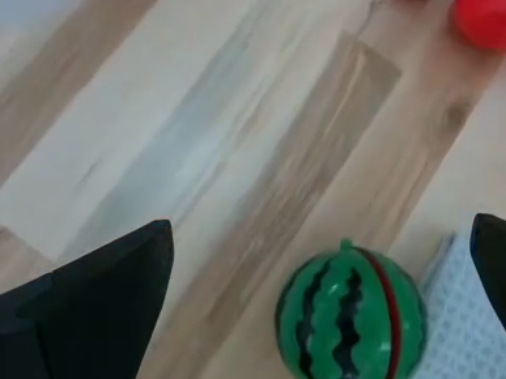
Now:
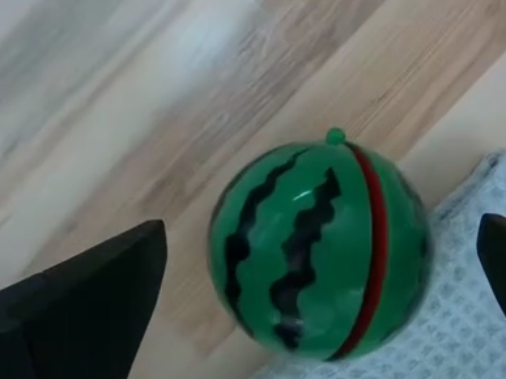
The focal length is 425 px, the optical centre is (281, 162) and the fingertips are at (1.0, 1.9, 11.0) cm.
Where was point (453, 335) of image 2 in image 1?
[453, 374]
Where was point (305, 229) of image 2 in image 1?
[344, 308]
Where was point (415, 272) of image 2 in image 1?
[417, 325]
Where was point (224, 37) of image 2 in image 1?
[252, 185]
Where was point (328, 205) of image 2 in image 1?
[358, 290]
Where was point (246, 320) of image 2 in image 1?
out of view
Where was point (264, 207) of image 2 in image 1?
[317, 299]
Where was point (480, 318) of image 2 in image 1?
[469, 356]
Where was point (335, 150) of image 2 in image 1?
[351, 254]
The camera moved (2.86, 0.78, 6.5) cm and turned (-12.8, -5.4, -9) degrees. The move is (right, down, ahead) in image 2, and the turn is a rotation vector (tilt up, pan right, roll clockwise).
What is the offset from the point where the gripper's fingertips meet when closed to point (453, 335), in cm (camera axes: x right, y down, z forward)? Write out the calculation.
Match in image 1: (453, 374)
Lens distortion: small
Corrected for the turn = (453, 374) rotated by (12.8, 5.4, 9) degrees = (457, 297)
Disparity in y = 297 - 335 = -38 px
Pixels from centre = 297 - 162 = 135 px
Depth = (focal length × move down - pixels from centre × move ahead) / disparity = (425 × 0.78 - 135 × 6.5) / (-38) = (331.5 - 877.5) / (-38) = -546 / (-38) = 14.4 cm
Right of the camera = (x - centre x) × depth / focal length = (453 - 281) × 14.4 / 425 = 5.8 cm
Down from the camera = (y - centre y) × depth / focal length = (335 - 162) × 14.4 / 425 = 5.9 cm
From the fingertips = (right, down, depth) - fingertips = (5.8, 5.9, 14.4) - (1.0, 1.9, 11.0) = (4.8, 4.0, 3.4) cm
Between the fingers? no
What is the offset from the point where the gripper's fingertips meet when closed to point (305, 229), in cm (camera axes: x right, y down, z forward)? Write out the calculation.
Match in image 1: (344, 308)
Lens distortion: small
Corrected for the turn = (344, 308) rotated by (12.8, 5.4, 9) degrees = (366, 220)
Disparity in x = 366 - 305 = 61 px
Pixels from centre = 366 - 281 = 85 px
Depth = (focal length × move right - pixels from centre × move ahead) / disparity = (425 × 2.86 - 85 × 6.5) / 61 = (1215.5 - 552.5) / 61 = 663 / 61 = 10.9 cm
Right of the camera = (x - centre x) × depth / focal length = (305 - 281) × 10.9 / 425 = 0.6 cm
Down from the camera = (y - centre y) × depth / focal length = (229 - 162) × 10.9 / 425 = 1.7 cm
From the fingertips = (right, down, depth) - fingertips = (0.6, 1.7, 10.9) - (1.0, 1.9, 11.0) = (-0.4, -0.2, -0.1) cm
Between the fingers? yes
